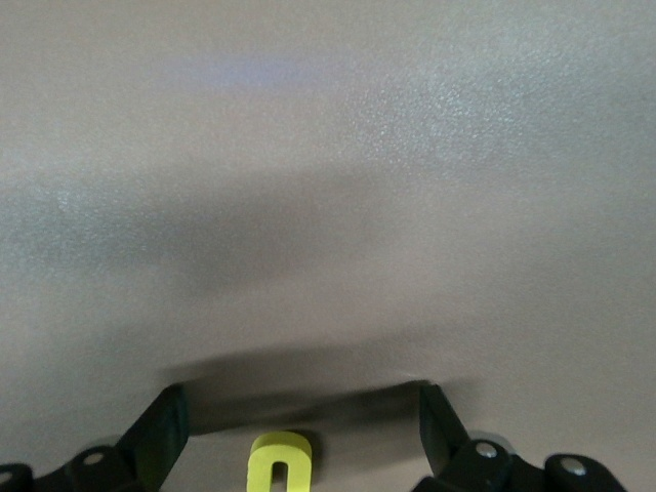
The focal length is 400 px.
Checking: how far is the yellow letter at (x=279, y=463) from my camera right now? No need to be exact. 15 centimetres
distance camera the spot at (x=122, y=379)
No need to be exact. 14 centimetres
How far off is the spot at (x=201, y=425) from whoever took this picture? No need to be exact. 15 centimetres
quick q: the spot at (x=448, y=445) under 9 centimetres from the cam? nope
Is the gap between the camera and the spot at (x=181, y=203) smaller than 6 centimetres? nope
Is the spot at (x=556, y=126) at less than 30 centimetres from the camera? yep
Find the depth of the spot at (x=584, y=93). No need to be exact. 13 centimetres
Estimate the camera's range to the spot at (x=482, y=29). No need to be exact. 13 centimetres
